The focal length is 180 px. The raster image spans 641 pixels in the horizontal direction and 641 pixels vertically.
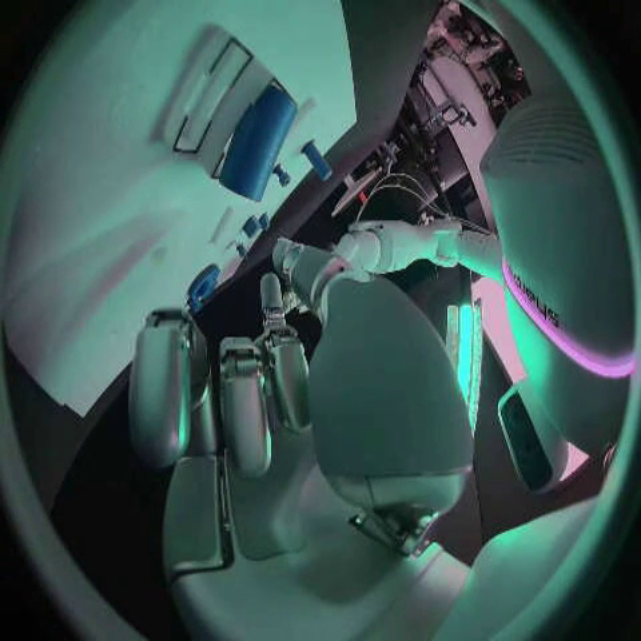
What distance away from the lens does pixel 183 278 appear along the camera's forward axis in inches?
7.86

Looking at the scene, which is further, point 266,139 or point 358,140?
point 358,140

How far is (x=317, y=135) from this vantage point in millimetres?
188

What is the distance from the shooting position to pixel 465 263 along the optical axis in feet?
1.395

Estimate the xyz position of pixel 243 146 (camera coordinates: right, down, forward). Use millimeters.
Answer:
(-43, -82, 81)

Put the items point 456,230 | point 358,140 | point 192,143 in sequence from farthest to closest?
point 456,230 > point 358,140 > point 192,143

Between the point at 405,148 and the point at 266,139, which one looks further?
the point at 405,148

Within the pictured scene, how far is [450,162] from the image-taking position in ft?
3.423

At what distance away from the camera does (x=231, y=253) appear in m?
0.296

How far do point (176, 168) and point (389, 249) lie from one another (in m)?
0.450

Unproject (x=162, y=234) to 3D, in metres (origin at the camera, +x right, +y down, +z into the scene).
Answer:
(-0.128, -0.058, 0.110)

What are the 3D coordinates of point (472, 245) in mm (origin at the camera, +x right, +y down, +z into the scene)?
(441, -174, 382)

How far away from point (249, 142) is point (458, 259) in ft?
1.947

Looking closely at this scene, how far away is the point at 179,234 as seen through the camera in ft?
0.435

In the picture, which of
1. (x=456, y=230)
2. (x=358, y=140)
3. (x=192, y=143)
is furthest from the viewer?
(x=456, y=230)

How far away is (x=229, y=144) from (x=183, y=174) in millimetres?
37

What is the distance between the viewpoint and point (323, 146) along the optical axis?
9.12 inches

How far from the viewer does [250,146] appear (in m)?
0.082

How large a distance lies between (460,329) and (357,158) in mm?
555

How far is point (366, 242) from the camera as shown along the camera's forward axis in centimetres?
40.2

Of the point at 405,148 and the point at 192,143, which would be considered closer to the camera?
the point at 192,143

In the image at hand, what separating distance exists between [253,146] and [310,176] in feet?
0.946

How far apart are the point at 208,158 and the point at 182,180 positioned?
0.029 meters
